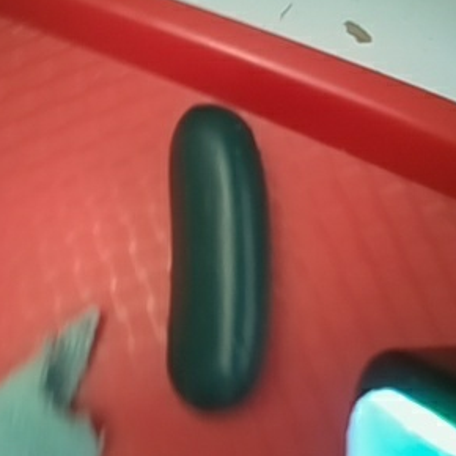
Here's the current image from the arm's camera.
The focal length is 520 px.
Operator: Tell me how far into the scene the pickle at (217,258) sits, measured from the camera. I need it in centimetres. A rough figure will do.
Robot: ~13 centimetres.
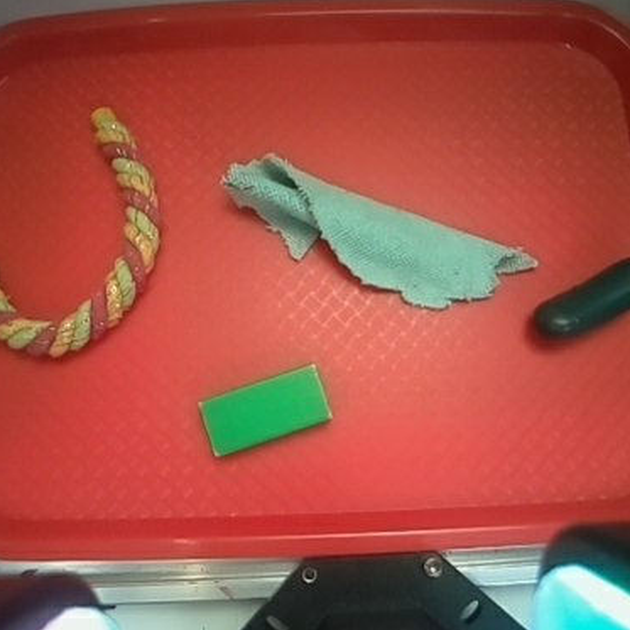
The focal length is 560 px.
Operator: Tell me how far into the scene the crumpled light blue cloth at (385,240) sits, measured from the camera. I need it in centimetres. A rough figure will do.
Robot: ~29 centimetres.
